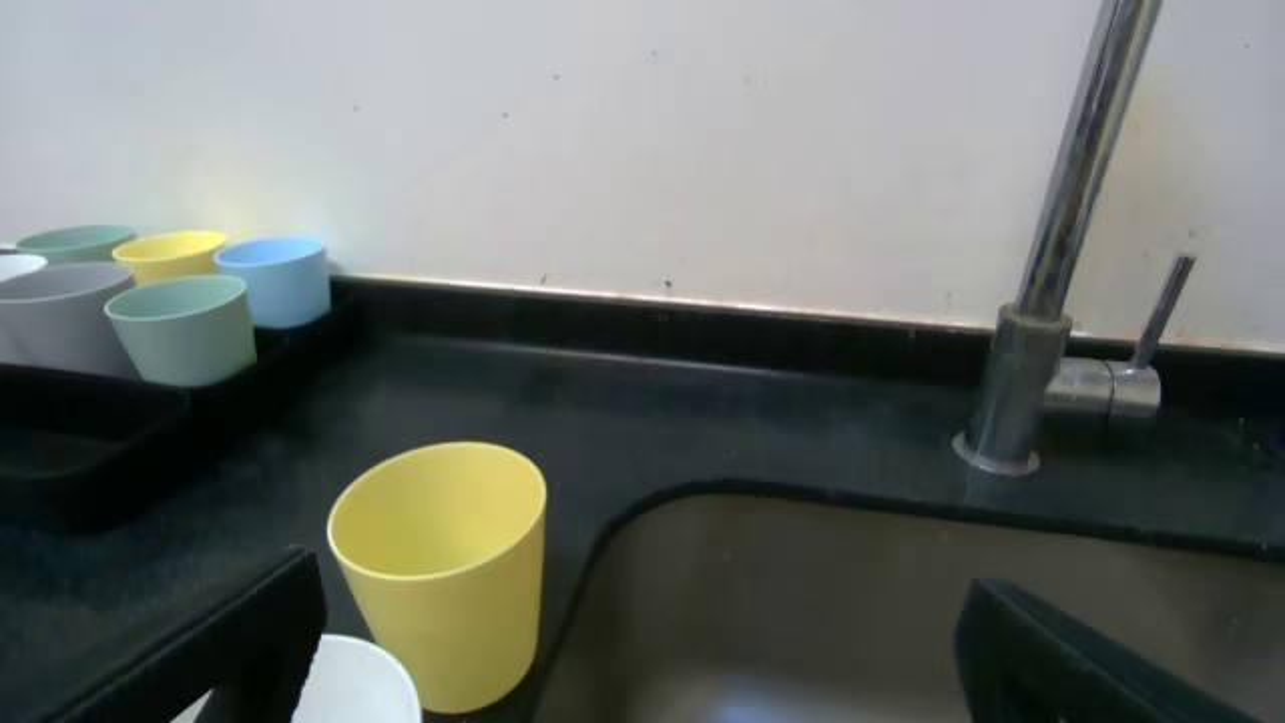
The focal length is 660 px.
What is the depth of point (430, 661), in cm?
23.5
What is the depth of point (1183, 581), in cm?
35.1
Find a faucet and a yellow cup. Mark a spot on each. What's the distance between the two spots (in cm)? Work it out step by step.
Faucet: pixel (1037, 382), depth ≈ 36.3 cm
Yellow cup: pixel (434, 529), depth ≈ 27.4 cm
Difference across the image ≈ 31.2 cm
Depth difference = 36.3 - 27.4 = 8.9 cm
Distance = √(difference across the image² + depth difference²) = √(31.2² + 8.9²) = 32.4 cm
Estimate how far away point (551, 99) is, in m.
0.459
